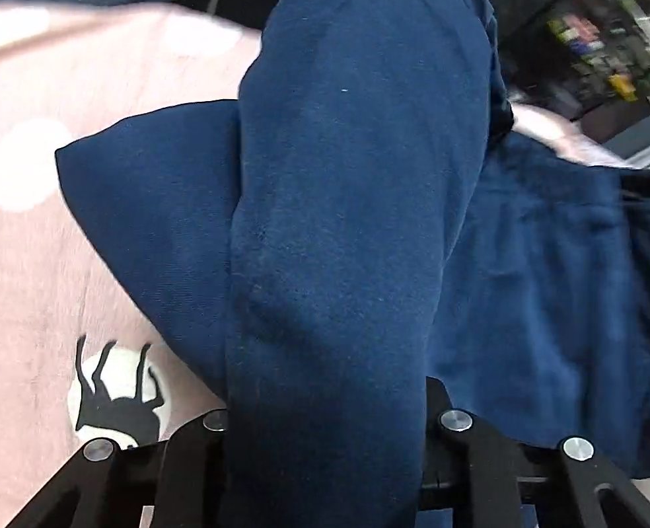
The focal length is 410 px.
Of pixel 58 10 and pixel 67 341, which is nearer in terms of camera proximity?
pixel 67 341

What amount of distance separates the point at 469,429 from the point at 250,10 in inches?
54.93

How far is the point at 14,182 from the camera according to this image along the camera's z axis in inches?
9.13

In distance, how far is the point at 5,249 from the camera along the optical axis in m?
0.22

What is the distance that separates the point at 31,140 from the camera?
0.801ft

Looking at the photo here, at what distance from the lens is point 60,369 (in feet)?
0.71

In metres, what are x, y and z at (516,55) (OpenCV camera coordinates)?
(0.459, -0.497, 0.801)

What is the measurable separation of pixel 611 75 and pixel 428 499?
999mm

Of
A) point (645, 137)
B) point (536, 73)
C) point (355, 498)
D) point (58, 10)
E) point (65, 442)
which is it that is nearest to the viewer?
point (355, 498)

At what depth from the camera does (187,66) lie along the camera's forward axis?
1.036 ft

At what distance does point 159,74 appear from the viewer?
303 mm

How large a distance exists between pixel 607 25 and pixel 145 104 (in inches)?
36.26

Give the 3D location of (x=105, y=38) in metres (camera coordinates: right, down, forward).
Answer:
(-0.207, -0.203, 0.292)

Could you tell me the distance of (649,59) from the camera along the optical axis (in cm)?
63.6

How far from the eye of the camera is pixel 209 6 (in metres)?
0.73

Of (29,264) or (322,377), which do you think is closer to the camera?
(322,377)

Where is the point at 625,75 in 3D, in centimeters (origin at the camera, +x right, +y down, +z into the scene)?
(71.5, -43.6, 68.6)

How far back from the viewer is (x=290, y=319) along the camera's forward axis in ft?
0.25

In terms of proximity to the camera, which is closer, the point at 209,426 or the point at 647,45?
the point at 209,426

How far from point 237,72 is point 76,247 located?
0.21 metres

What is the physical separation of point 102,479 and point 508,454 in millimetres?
78

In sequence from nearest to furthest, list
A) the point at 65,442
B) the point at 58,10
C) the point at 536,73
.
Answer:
the point at 65,442, the point at 58,10, the point at 536,73

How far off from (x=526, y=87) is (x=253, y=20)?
0.86m
